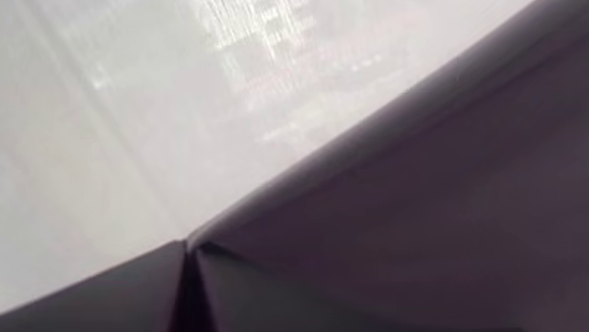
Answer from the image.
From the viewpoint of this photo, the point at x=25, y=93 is 0.281 meters away.
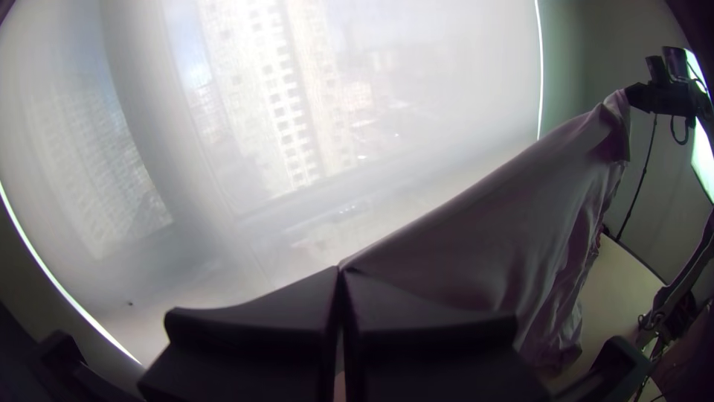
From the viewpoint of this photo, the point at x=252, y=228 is 0.591 meters away.
